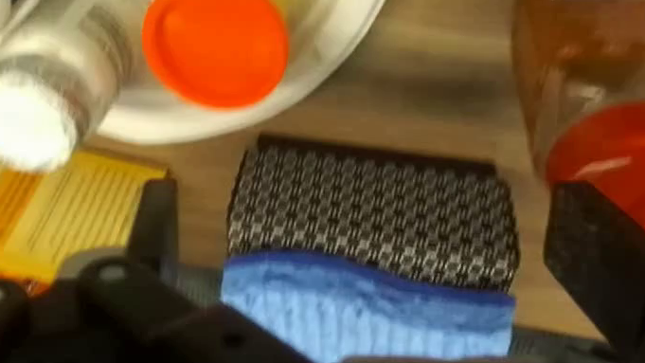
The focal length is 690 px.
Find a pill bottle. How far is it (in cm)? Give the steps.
Position in the image: (44, 93)
Opposite edges: (7, 30), (113, 101)
Size in pixels = sqrt((113 - 7)**2 + (101 - 30)**2) = 128 px
Actual size ~ 4.4 cm
Depth = focal length * actual size / size in pixels = 690 * 4.4 / 128 = 23.7 cm
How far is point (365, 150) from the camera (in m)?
0.317
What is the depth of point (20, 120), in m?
0.234
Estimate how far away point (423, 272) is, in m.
0.272
